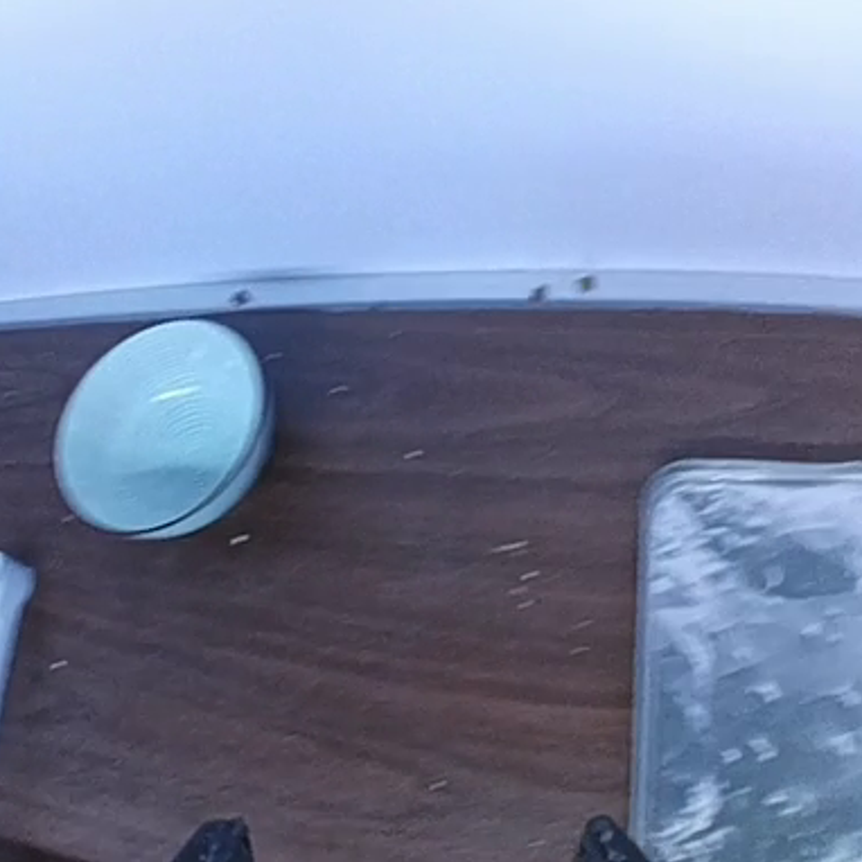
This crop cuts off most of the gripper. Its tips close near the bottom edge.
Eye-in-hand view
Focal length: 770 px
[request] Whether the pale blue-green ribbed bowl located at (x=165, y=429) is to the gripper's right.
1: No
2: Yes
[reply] 1: No
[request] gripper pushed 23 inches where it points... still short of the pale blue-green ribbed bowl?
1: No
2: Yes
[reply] 1: No
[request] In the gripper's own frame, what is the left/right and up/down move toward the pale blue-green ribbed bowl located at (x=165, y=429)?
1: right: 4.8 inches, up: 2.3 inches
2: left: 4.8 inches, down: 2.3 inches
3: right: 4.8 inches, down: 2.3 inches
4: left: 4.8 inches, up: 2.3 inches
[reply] 2: left: 4.8 inches, down: 2.3 inches
